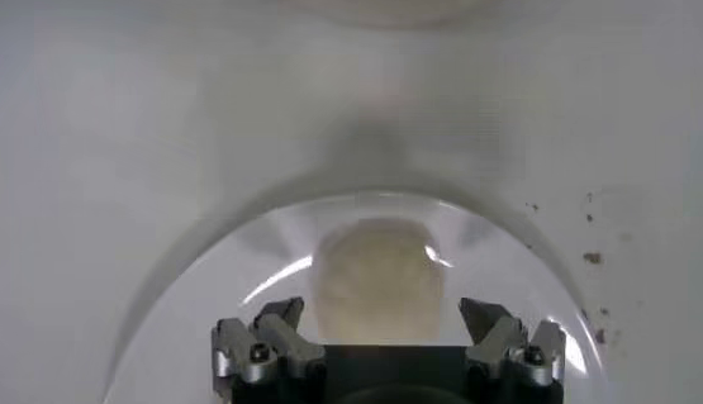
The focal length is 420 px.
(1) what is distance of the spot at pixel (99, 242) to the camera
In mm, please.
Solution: 262 millimetres
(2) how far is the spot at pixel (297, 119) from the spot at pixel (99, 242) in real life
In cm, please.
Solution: 14.7 centimetres
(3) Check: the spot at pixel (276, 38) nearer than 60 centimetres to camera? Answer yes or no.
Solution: yes
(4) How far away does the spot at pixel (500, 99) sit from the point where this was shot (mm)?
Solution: 300 millimetres
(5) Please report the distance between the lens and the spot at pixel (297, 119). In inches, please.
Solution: 11.2 inches
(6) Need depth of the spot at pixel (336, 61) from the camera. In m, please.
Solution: 0.290 metres
